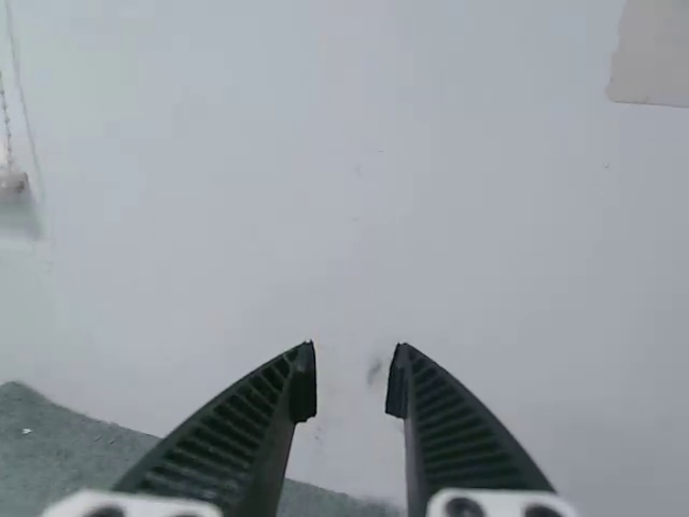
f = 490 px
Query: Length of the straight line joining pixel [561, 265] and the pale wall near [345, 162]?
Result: roughly 15.8 centimetres
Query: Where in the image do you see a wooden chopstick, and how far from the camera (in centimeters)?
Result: not in frame
